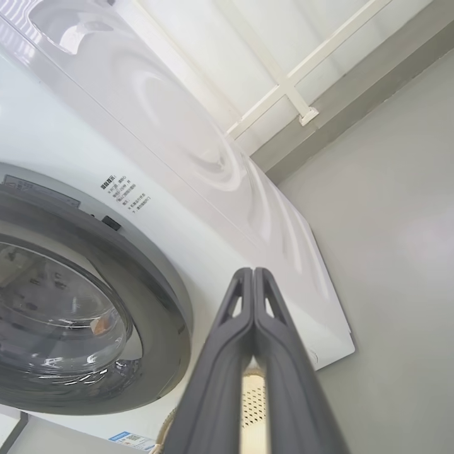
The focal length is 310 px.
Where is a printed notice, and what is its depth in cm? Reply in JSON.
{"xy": [117, 185], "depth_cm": 31.8}
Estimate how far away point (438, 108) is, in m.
0.78
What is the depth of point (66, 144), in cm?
29.2
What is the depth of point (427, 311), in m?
0.49
